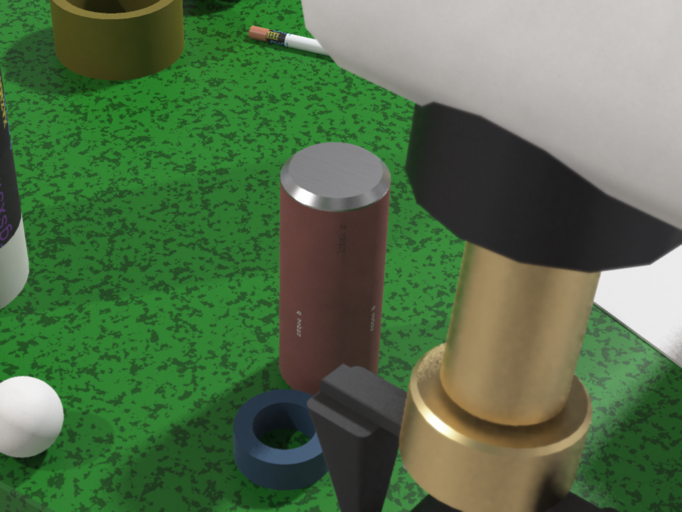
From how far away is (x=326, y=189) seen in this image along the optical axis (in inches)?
25.68

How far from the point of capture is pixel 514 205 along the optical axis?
357 mm

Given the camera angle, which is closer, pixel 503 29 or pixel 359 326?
pixel 503 29

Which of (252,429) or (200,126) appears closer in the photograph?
(252,429)

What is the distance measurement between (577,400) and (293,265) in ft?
0.860

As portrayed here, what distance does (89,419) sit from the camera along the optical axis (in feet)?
2.353

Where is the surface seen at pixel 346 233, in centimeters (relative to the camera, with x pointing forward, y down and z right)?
(65.6, -1.1, 0.3)

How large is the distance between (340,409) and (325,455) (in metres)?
0.019

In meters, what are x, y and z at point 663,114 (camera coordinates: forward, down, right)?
(0.303, -0.031, 0.070)

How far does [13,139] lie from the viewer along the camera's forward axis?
0.905 meters

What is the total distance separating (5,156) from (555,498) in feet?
1.342

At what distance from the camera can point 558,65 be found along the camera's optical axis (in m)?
0.315

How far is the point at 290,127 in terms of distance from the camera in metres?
0.926

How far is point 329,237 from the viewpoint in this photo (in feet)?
2.157

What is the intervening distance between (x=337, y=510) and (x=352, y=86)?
14.84 inches

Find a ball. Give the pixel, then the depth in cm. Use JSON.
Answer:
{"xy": [28, 417], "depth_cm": 67.2}

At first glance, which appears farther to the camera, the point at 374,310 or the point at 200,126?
the point at 200,126

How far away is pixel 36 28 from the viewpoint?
101.2cm
